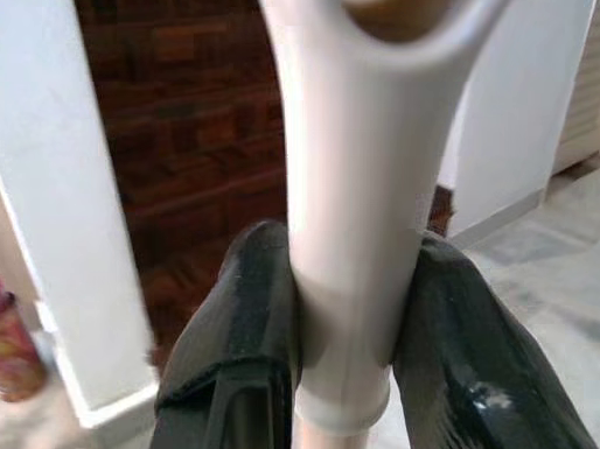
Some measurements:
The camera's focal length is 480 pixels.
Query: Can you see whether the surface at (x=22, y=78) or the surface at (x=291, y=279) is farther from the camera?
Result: the surface at (x=22, y=78)
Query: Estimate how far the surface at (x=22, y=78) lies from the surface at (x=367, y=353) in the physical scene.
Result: approx. 28.0 inches
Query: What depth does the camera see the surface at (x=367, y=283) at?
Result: approx. 2.8 inches
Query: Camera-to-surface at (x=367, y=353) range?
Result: approx. 3.3 inches
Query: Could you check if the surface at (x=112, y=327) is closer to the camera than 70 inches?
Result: yes
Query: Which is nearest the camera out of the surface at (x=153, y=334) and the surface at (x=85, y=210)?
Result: the surface at (x=85, y=210)
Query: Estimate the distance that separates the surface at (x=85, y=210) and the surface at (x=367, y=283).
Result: approx. 30.6 inches
